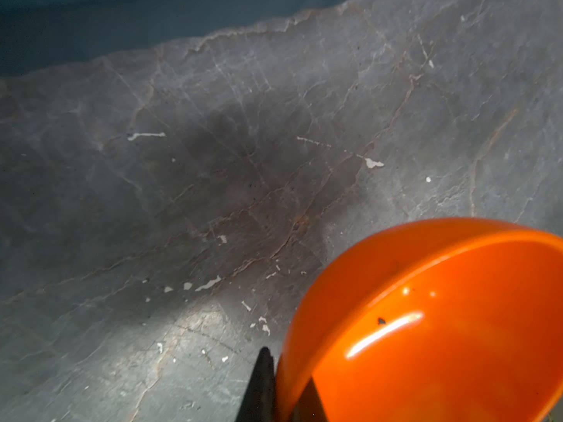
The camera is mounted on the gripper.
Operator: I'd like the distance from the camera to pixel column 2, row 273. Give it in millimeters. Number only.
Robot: 103
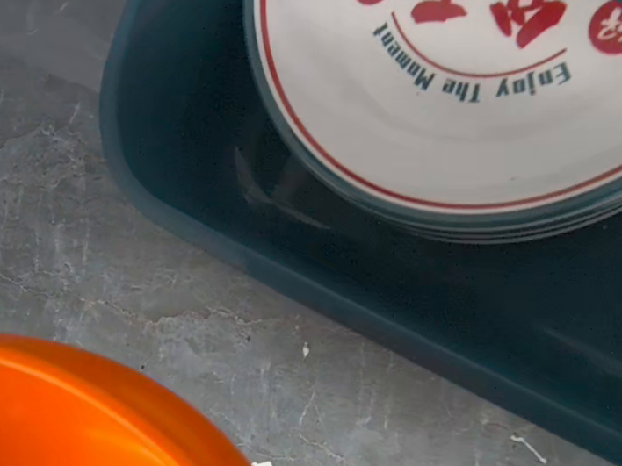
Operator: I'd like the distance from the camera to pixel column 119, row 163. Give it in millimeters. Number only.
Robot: 231
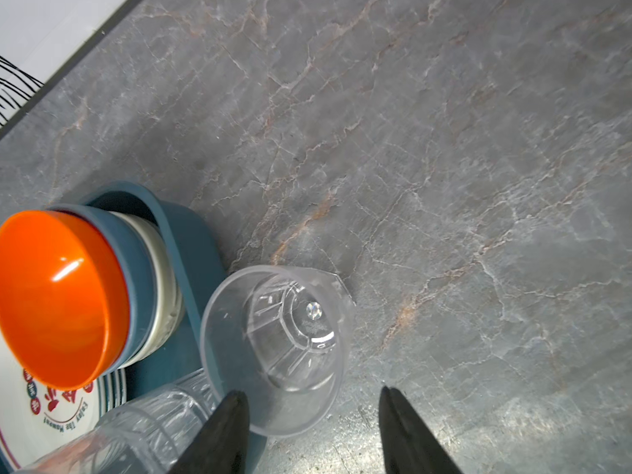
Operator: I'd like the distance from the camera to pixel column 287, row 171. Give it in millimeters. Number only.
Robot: 243
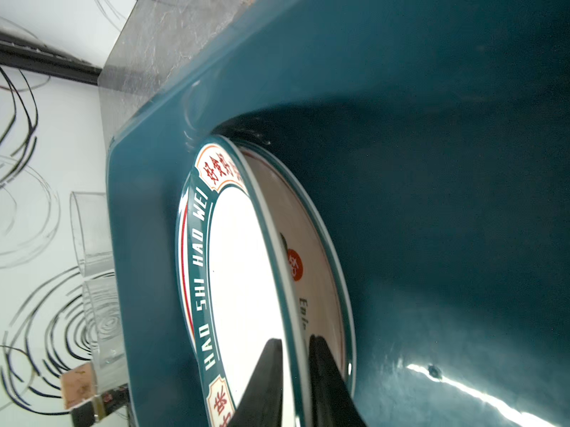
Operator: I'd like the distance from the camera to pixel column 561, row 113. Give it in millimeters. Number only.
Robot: 69
